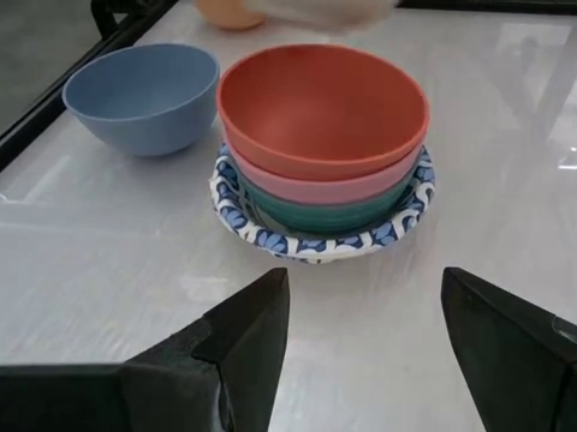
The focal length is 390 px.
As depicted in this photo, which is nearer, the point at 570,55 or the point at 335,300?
the point at 335,300

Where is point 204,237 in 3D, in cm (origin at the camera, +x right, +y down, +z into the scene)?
(-7.3, 1.9, 35.6)

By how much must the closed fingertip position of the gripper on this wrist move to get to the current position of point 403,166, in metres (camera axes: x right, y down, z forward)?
(0.054, -0.053, 0.143)

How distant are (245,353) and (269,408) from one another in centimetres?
2.6

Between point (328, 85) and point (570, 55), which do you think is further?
point (570, 55)

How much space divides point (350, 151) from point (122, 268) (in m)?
0.219

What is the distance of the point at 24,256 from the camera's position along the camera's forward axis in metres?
0.363

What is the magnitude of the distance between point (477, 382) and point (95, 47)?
2.231 feet

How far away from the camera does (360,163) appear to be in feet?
0.770

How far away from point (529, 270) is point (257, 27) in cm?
54.9

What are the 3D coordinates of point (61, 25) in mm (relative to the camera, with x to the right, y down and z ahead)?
(-1670, -1414, 3058)

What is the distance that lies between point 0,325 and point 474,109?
50.1cm

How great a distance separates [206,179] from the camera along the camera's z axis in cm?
40.7

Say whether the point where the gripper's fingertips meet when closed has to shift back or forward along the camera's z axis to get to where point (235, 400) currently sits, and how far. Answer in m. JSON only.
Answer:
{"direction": "back", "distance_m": 0.041}

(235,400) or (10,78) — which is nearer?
(235,400)

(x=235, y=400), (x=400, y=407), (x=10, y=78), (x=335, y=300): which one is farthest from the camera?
(x=10, y=78)

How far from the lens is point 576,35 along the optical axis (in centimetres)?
54.5

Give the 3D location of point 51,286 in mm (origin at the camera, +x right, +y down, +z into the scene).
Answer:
(-193, 58, 337)

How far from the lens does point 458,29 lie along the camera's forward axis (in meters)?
0.585

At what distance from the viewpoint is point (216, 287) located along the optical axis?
0.319m

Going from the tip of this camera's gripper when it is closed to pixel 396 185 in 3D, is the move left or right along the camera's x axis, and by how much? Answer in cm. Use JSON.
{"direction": "right", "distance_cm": 5.3}

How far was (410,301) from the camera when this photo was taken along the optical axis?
28.8cm

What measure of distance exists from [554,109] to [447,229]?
24.3cm

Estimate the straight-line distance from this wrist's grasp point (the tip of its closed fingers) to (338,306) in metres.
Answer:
0.193

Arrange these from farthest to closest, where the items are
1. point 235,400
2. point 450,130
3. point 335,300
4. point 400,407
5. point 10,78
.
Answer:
point 10,78 → point 450,130 → point 335,300 → point 400,407 → point 235,400

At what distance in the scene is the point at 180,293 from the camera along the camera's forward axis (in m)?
0.318

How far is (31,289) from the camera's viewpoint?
13.24 inches
